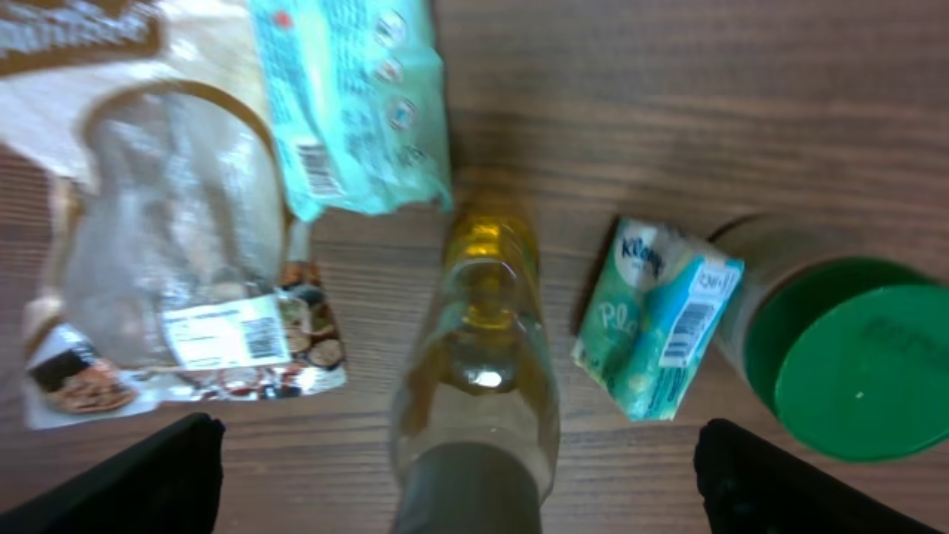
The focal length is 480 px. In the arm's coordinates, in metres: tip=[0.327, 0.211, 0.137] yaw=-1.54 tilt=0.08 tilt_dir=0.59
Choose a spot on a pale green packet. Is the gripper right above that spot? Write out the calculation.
Pale green packet: at (350, 61)
Spot straight below the gripper: (469, 439)
Gap right in the image ≈ -0.053 m
Gap up in the image ≈ 0.074 m
Image right, in the arm's axes = (cos(yaw), sin(yaw)) = (cos(-1.54), sin(-1.54)) = (0.031, -1.000)
Image up, in the arm's axes = (-sin(yaw), cos(yaw)) = (1.000, 0.031)
Move = gap right · image right + gap up · image up = -0.053 · (0.031, -1.000) + 0.074 · (1.000, 0.031) = (0.072, 0.055) m
New position = tip + move = (0.327, 0.211) + (0.072, 0.055) = (0.399, 0.266) m
Distance to move = √(0.072² + 0.055²) = 0.091 m
Lined up (within 0.02 m)? 0.091 ≥ 0.02, so no
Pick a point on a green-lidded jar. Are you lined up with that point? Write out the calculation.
Green-lidded jar: at (832, 338)
Spot straight below the gripper: (469, 439)
Gap right in the image ≈ 0.110 m
Gap up in the image ≈ -0.006 m (measured parallel to the ground, though from here the point appears above the landing spot)
Image right, in the arm's axes = (cos(yaw), sin(yaw)) = (cos(-1.54), sin(-1.54)) = (0.031, -1.000)
Image up, in the arm's axes = (-sin(yaw), cos(yaw)) = (1.000, 0.031)
Move = gap right · image right + gap up · image up = 0.110 · (0.031, -1.000) + (-0.006) · (1.000, 0.031) = (-0.003, -0.110) m
New position = tip + move = (0.327, 0.211) + (-0.003, -0.110) = (0.324, 0.101) m
Distance to move = √((-0.003)² + (-0.110)²) = 0.110 m
Lined up (within 0.02 m)? 0.110 ≥ 0.02, so no
